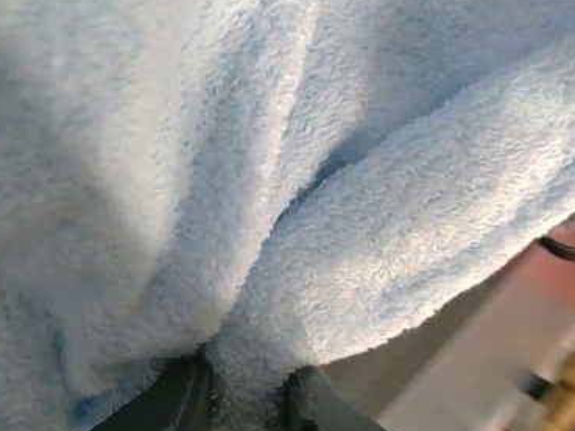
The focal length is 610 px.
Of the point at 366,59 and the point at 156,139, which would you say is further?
the point at 366,59

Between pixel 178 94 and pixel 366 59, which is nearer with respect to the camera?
pixel 178 94

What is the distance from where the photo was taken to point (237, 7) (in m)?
0.10

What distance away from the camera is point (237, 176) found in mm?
111

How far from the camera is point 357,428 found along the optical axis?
0.08m

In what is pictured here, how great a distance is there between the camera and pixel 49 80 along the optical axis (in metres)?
0.09

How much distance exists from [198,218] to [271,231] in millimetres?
18

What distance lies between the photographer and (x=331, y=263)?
4.79 inches

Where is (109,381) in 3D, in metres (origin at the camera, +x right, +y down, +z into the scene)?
(-0.033, 0.031, 0.110)

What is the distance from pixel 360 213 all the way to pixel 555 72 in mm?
45

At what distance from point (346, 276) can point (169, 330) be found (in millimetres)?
37

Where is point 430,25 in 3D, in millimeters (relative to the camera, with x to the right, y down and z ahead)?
(30, -40, 133)

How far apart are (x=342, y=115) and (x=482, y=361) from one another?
1.217ft

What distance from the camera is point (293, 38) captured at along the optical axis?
0.350 feet

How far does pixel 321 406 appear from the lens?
93 millimetres

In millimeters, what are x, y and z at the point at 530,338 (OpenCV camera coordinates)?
(210, 107, 527)

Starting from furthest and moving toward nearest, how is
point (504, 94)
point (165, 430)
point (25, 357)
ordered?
1. point (504, 94)
2. point (25, 357)
3. point (165, 430)

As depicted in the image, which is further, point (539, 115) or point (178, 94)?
point (539, 115)

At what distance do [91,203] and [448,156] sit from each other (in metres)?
0.07

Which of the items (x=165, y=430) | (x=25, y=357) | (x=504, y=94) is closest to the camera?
(x=165, y=430)

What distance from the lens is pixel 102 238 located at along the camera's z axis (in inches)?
3.94

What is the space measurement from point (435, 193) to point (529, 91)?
0.085 ft

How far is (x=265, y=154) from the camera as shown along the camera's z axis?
0.366ft
